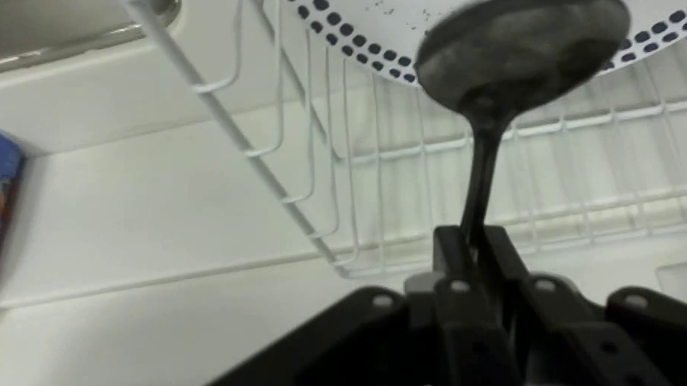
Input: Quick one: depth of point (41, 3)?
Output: 48.2 cm
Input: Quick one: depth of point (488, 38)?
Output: 12.0 cm
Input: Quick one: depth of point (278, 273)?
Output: 41.6 cm
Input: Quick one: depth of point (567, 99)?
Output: 40.5 cm
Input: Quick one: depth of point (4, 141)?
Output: 51.9 cm
